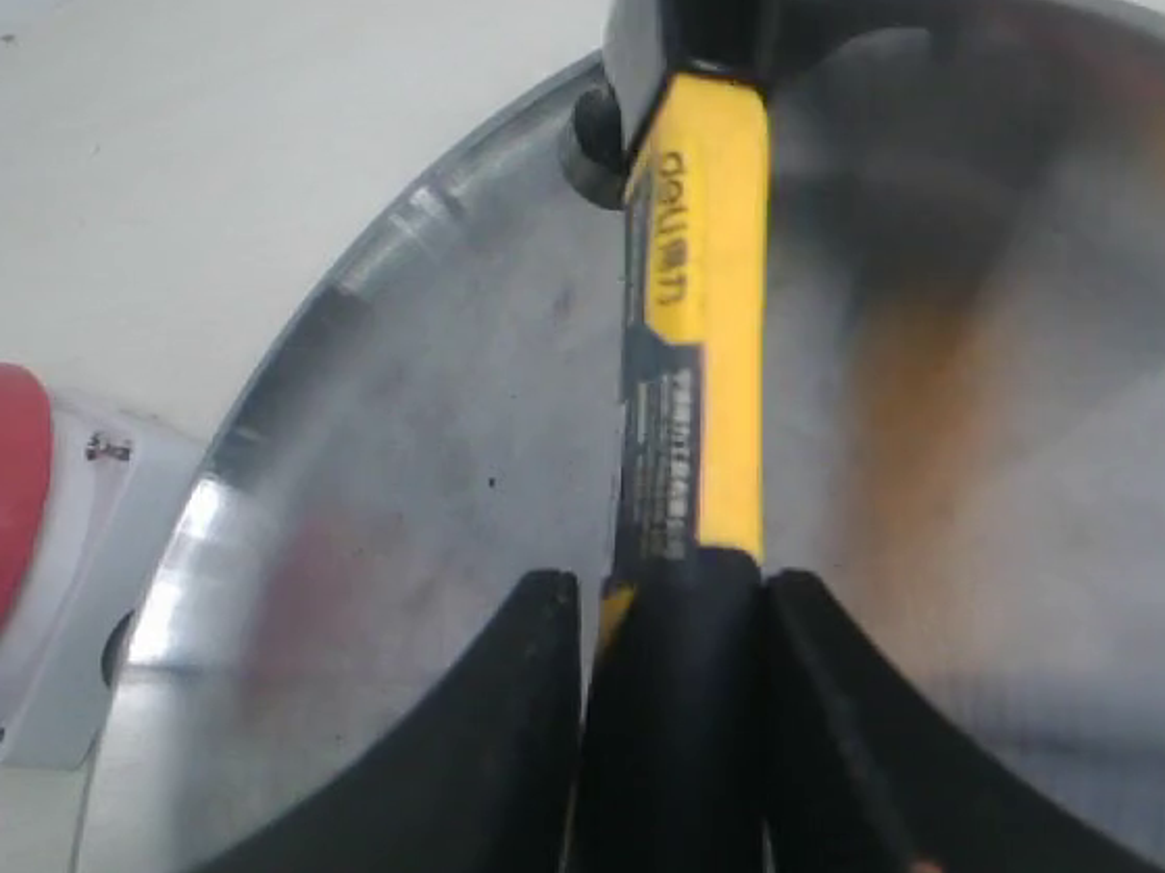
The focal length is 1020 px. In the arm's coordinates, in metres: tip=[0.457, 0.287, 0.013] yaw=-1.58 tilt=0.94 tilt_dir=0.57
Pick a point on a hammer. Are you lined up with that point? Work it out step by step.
Hammer: pixel (699, 317)
Going straight down, the gripper lands at: (844, 678)
Error right in the image ≈ 0.016 m (as if seen from straight overhead; perspective puts the point's pixel left of the landing spot)
Error up in the image ≈ 0.031 m
Image right, in the arm's axes = (cos(yaw), sin(yaw)) = (cos(-1.58), sin(-1.58)) = (-0.009, -1.000)
Image up, in the arm's axes = (-sin(yaw), cos(yaw)) = (1.000, -0.009)
Move = error right × image right + error up × image up = 0.016 × (-0.009, -1.000) + 0.031 × (1.000, -0.009) = (0.031, -0.016) m
Target = tip + move = (0.457, 0.287) + (0.031, -0.016) = (0.488, 0.271) m
Distance to move = √(0.031² + (-0.016)²) = 0.035 m
Lined up (within 0.02 m)? 0.035 ≥ 0.02, so no
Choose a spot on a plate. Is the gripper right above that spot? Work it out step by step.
Plate: pixel (1043, 317)
Going straight down, the gripper lands at: (844, 678)
Error right in the image ≈ 0.035 m
Error up in the image ≈ 0.050 m
Image right, in the arm's axes = (cos(yaw), sin(yaw)) = (cos(-1.58), sin(-1.58)) = (-0.009, -1.000)
Image up, in the arm's axes = (-sin(yaw), cos(yaw)) = (1.000, -0.009)
Move = error right × image right + error up × image up = 0.035 × (-0.009, -1.000) + 0.050 × (1.000, -0.009) = (0.050, -0.035) m
Target = tip + move = (0.457, 0.287) + (0.050, -0.035) = (0.507, 0.252) m
Distance to move = √(0.050² + (-0.035)²) = 0.061 m
Lined up (within 0.02 m)? 0.061 ≥ 0.02, so no
